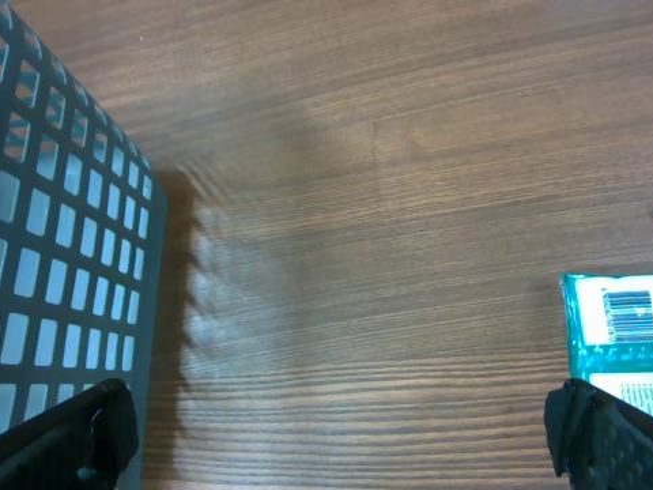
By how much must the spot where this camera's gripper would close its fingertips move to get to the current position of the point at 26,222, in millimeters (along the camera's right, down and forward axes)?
(-174, -47, 163)

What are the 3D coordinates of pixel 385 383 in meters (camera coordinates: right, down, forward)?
(0.047, 0.109, 0.347)

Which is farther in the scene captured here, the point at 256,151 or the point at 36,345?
the point at 256,151

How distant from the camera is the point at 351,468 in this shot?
0.334 metres

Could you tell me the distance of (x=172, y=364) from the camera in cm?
39.3

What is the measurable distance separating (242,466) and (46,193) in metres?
0.244

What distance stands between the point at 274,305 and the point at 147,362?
0.118m

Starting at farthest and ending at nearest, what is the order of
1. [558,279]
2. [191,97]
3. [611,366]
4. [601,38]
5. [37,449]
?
[191,97], [601,38], [558,279], [611,366], [37,449]

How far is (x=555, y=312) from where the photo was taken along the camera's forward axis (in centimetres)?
33.4

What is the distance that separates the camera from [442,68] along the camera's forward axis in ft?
1.388

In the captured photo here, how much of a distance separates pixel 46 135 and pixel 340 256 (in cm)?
22.8

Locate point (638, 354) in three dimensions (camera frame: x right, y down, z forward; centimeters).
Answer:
(21.4, 7.5, 28.9)

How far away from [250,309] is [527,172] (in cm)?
26.8

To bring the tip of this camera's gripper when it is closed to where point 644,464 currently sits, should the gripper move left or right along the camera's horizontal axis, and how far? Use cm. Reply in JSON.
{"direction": "right", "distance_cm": 4.6}

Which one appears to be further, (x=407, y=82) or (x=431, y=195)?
(x=407, y=82)

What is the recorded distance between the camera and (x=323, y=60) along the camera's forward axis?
45.8cm

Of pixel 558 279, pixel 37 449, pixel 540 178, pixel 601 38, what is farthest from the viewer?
pixel 601 38

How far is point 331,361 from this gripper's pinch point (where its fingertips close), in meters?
0.274

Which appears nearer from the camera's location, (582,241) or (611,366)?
(611,366)

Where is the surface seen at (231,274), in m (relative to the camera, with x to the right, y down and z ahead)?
(-0.085, 0.027, 0.406)

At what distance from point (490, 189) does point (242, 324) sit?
0.803 feet

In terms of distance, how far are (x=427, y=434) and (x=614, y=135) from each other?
295mm

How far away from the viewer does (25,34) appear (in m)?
0.272

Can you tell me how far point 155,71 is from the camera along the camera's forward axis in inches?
19.87

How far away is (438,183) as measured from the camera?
388 mm

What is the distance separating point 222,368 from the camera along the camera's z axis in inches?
15.01

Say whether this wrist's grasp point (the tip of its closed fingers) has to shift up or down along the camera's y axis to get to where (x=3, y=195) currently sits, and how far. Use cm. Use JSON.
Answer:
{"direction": "up", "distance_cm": 6.1}
